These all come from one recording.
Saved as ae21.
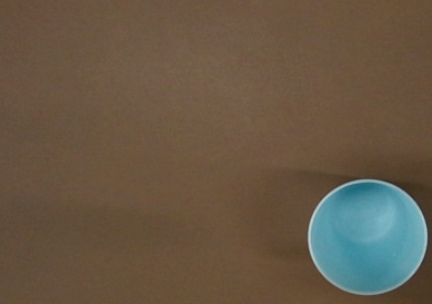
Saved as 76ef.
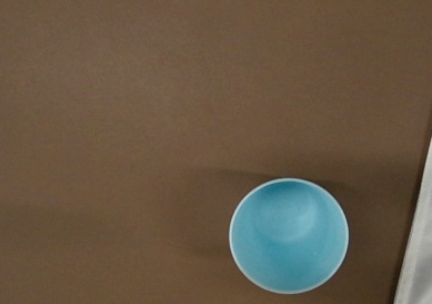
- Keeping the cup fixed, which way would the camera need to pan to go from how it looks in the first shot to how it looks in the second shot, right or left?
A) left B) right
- B
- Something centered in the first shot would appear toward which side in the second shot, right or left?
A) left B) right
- A
